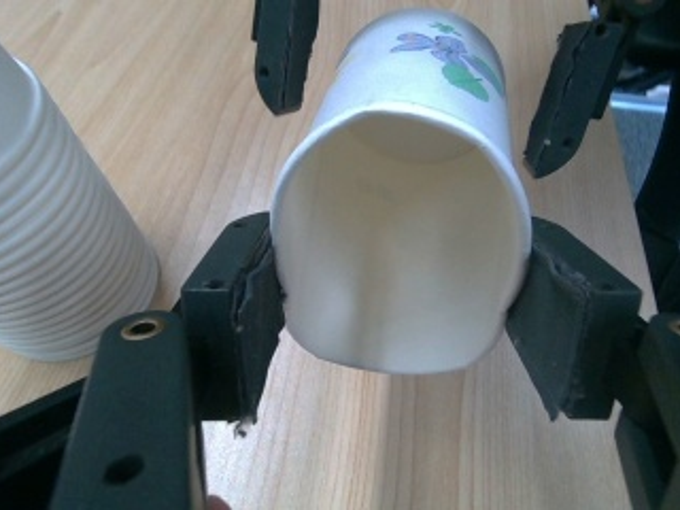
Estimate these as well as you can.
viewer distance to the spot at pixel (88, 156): 17cm
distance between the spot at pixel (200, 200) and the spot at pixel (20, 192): 11cm
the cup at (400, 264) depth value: 13cm
